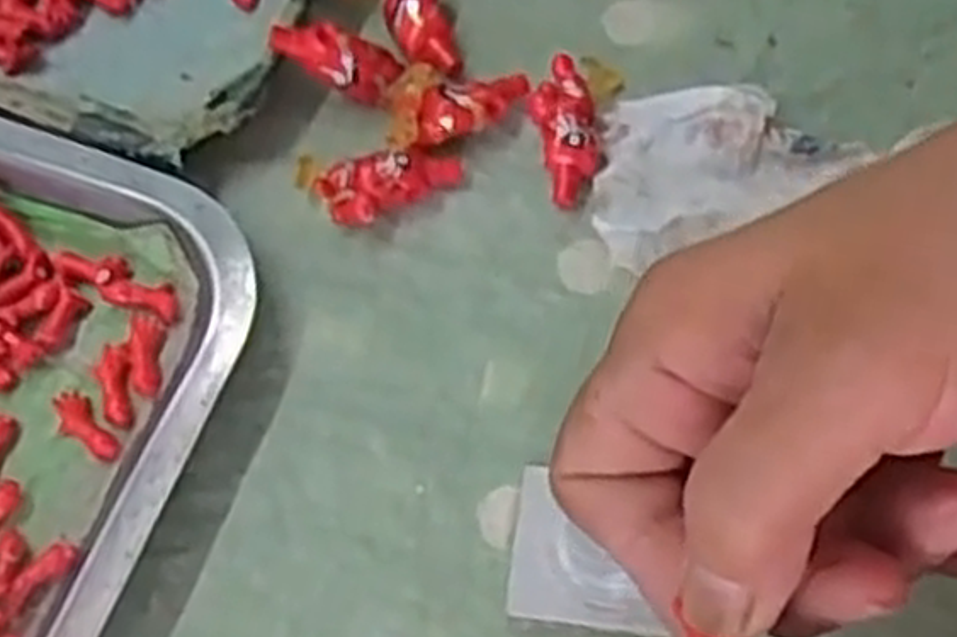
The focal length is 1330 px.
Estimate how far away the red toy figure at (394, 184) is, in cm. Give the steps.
Edges: (318, 202), (464, 165)
True size: about 4.3 cm
Apparent size = sqrt((464 - 318)^2 + (202 - 165)^2) = 151 px
Depth = focal length * true size / apparent size = 1330 * 4.3 / 151 = 37.9 cm
